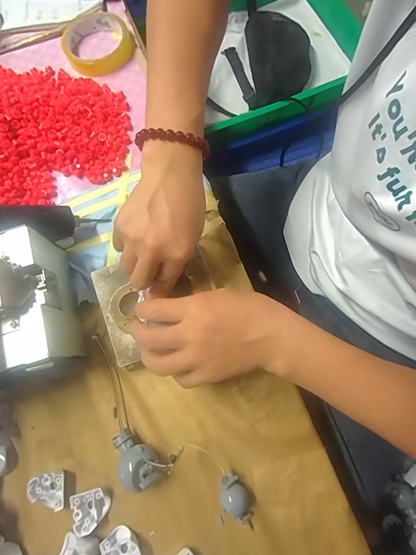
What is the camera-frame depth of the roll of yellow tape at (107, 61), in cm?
41.6
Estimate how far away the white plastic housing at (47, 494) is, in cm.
28.7
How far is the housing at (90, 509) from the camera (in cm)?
28.1
